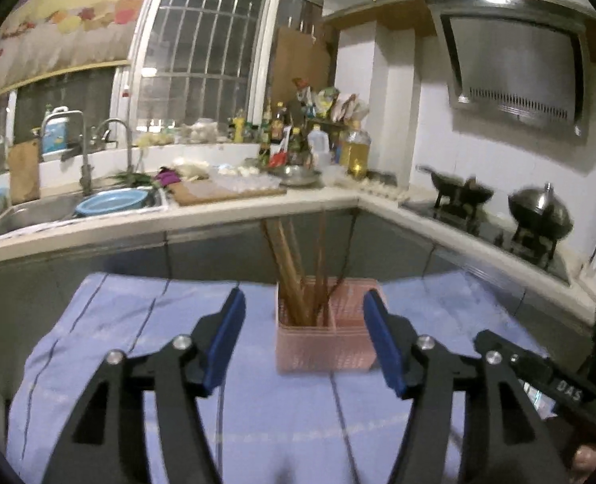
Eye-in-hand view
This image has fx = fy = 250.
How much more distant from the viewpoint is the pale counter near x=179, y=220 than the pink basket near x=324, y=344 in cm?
Around 29.9 cm.
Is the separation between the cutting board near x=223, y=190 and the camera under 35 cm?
Nope.
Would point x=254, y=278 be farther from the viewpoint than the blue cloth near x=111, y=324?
Yep.
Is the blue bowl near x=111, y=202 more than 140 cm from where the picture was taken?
Nope.
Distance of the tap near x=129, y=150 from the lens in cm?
Around 75.5 cm.
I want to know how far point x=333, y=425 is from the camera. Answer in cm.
Around 26.1 cm.
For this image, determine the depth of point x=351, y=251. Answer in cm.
Around 108.3 cm.
